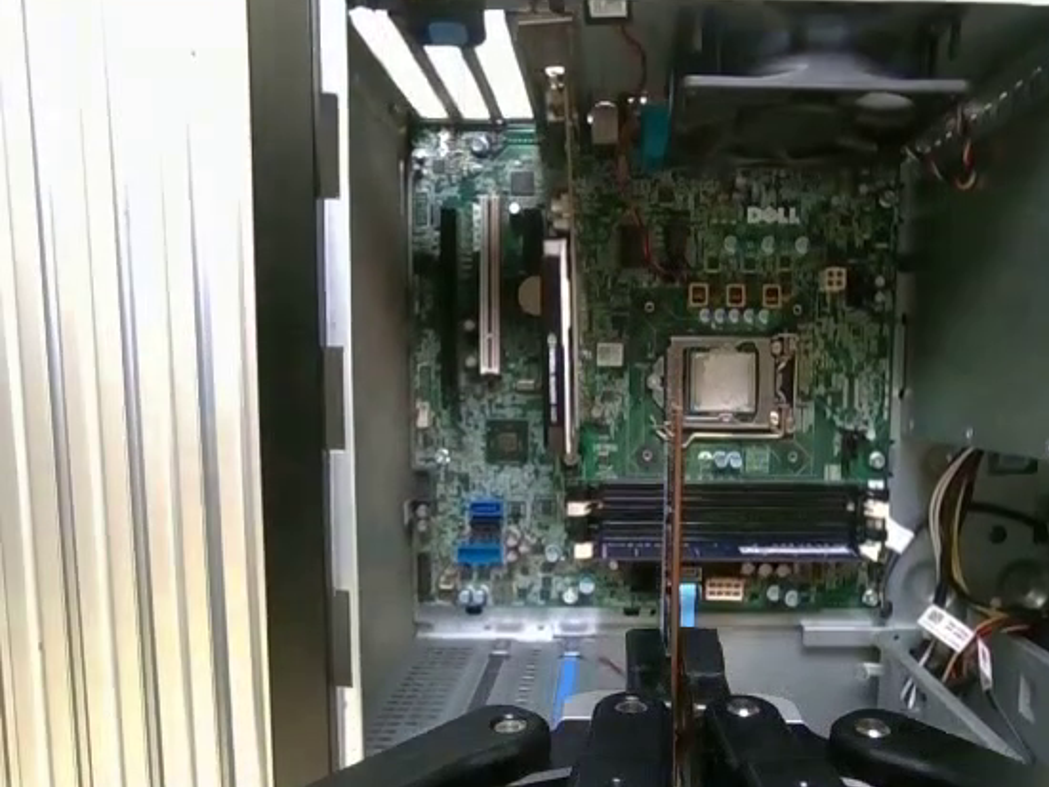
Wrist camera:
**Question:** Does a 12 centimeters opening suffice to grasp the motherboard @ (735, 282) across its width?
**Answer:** No

